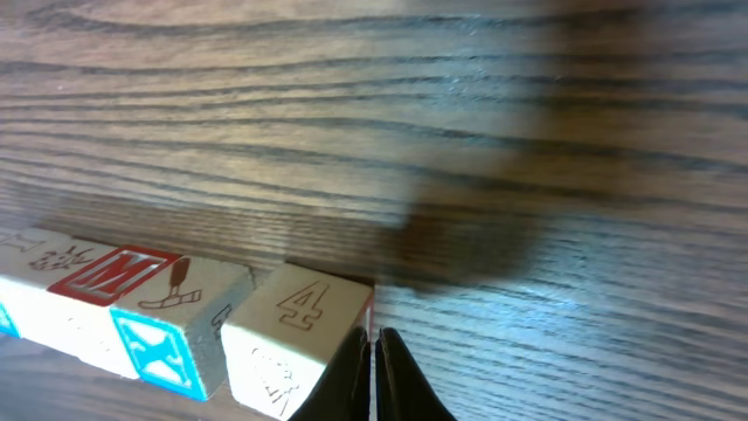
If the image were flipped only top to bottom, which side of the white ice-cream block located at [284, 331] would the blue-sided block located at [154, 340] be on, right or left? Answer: left
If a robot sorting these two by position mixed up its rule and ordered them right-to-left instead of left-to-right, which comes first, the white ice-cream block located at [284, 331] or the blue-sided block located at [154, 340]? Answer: the white ice-cream block
